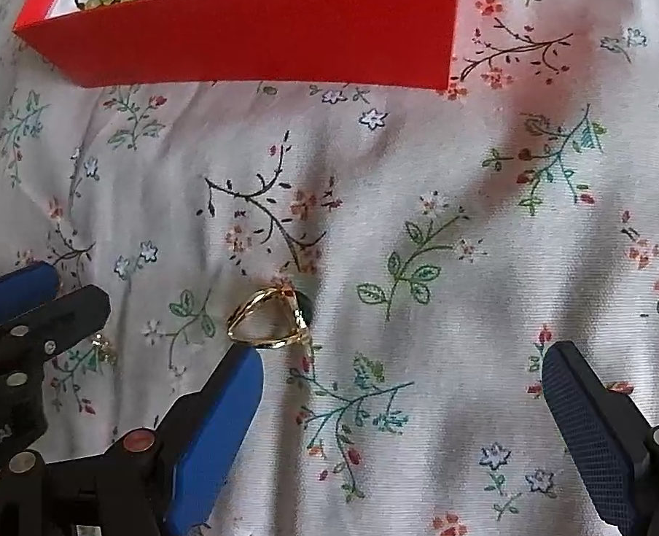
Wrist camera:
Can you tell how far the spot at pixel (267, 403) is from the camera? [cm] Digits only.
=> 15.2
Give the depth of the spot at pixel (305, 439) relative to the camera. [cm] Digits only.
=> 14.7
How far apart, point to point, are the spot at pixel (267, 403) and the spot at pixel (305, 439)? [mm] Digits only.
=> 18
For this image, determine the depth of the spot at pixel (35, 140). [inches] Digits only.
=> 7.4
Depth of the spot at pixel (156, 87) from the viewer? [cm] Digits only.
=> 17.9
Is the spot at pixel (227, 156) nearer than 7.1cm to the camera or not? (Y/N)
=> N
